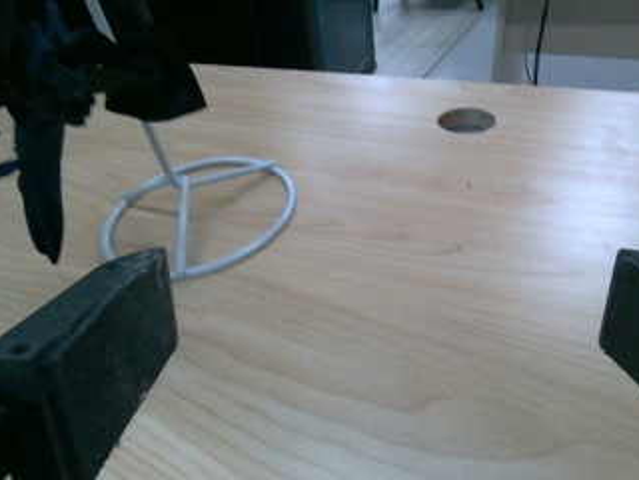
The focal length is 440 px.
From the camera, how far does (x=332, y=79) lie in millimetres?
480

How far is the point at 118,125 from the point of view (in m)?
0.464

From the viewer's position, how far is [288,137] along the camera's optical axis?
0.389 metres

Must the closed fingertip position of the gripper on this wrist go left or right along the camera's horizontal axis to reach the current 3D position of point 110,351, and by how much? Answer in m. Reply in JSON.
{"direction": "left", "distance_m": 0.051}

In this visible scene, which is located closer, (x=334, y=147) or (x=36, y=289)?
(x=36, y=289)

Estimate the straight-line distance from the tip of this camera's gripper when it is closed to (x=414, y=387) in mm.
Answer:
101

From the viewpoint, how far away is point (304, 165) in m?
0.347

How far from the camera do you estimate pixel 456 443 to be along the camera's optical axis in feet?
0.555

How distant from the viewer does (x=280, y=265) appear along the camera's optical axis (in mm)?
265

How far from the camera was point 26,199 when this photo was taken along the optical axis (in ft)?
0.699

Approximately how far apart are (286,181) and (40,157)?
0.521ft

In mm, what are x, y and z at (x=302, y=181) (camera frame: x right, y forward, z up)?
(-12, 331, 45)

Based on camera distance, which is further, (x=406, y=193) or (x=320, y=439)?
(x=406, y=193)

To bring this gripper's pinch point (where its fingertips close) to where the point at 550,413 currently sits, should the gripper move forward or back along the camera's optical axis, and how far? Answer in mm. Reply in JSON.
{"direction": "forward", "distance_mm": 60}

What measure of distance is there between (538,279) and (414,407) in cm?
10.0

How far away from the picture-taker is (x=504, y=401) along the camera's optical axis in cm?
17.8

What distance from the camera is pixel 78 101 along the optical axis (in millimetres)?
189

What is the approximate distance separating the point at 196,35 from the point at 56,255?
1258 mm

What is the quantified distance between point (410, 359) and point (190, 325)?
119 millimetres

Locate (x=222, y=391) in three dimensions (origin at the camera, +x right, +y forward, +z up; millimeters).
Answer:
(-45, 206, -70)

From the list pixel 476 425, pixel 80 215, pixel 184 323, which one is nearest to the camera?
pixel 476 425

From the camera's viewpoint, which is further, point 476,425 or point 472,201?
point 472,201

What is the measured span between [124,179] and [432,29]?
266.9cm

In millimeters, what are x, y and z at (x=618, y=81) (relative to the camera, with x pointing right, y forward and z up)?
(1247, 1707, 664)

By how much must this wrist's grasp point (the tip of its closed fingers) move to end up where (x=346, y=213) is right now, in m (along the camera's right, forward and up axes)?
(0.001, 0.181, 0.025)

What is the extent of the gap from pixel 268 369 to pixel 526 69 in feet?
4.937

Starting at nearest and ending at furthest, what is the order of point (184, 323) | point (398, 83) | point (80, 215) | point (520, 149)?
1. point (184, 323)
2. point (520, 149)
3. point (80, 215)
4. point (398, 83)
